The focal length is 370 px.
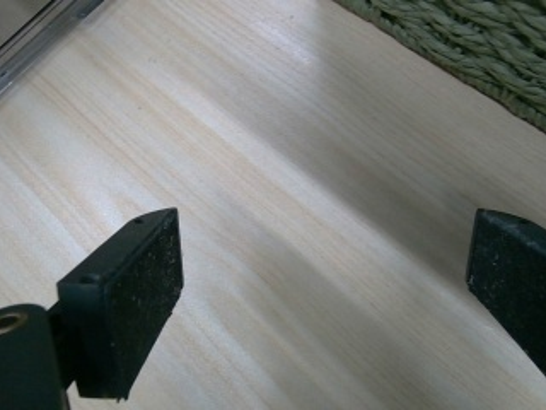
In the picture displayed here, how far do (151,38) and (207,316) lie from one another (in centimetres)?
11.5

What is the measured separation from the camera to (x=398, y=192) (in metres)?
0.12

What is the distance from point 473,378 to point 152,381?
102 millimetres

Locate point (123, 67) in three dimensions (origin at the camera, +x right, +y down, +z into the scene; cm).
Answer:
(-6.1, -5.7, 15.6)

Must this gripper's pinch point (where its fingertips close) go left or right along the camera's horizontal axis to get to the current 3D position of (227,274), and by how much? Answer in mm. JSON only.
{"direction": "left", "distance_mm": 30}

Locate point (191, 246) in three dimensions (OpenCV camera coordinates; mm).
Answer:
(-28, 15, 133)

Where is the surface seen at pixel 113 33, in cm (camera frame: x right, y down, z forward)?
(-6.8, -7.3, 16.1)

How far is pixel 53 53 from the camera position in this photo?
164 millimetres

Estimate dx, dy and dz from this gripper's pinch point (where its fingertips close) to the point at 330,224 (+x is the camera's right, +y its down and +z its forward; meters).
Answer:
(0.005, 0.000, 0.014)

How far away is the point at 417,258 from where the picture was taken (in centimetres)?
11.8

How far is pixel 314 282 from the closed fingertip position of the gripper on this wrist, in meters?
0.02

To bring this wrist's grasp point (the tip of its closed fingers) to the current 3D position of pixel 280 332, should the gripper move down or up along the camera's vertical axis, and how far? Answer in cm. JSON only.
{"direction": "down", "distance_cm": 3.5}

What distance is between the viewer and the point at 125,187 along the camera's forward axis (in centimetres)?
14.3

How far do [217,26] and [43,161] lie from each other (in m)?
0.09

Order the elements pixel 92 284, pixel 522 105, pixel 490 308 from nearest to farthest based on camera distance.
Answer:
1. pixel 92 284
2. pixel 490 308
3. pixel 522 105

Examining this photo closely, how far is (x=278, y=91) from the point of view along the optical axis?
0.14 m

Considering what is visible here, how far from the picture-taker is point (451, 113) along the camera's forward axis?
12.6 cm

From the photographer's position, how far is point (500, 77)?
0.365 ft

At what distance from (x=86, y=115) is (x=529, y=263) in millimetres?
159

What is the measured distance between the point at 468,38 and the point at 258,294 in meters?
0.10

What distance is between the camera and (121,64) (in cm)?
15.6

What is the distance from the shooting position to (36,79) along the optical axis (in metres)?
0.16

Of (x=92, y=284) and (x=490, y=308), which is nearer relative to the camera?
(x=92, y=284)

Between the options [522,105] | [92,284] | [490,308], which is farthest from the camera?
[522,105]

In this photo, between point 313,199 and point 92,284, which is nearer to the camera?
point 92,284

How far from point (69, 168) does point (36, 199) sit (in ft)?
0.06

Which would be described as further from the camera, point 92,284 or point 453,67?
point 453,67
